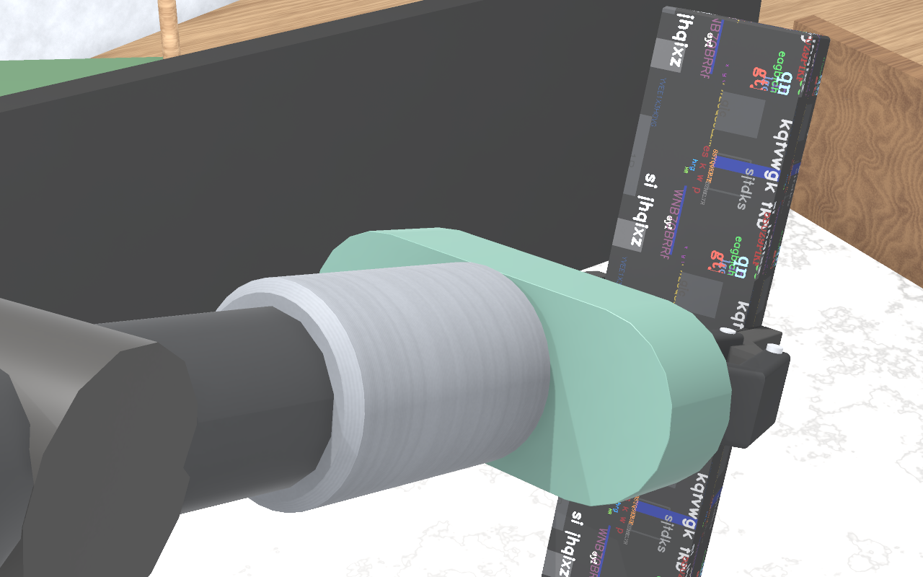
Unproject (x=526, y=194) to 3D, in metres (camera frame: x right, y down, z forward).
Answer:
(0.048, -0.069, 1.056)

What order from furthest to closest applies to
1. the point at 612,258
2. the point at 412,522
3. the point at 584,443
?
the point at 412,522
the point at 612,258
the point at 584,443

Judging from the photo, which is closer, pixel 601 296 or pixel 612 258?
pixel 601 296

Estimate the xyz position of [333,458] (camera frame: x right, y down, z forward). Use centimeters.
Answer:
(-2.7, 3.6, 30.0)

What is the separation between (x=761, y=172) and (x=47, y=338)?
241 mm

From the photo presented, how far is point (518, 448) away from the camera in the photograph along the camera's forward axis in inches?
14.27

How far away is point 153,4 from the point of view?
11.406 feet

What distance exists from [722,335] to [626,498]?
7.3 centimetres

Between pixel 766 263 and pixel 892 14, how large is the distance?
3509 millimetres

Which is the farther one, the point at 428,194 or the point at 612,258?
the point at 428,194

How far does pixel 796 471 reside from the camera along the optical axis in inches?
33.41

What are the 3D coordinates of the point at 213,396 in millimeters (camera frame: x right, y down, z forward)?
(-47, 21, 274)

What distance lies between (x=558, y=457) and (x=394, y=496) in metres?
0.477

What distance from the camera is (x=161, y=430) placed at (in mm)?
257

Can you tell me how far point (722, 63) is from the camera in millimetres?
418

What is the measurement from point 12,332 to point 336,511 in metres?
0.581

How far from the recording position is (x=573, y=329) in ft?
1.148

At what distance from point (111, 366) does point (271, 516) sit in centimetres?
58.3

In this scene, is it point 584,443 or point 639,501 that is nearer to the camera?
point 584,443

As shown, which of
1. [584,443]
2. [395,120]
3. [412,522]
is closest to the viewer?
[584,443]

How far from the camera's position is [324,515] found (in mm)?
807

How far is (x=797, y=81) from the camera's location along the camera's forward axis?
0.411 m

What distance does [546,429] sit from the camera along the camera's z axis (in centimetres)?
35.7
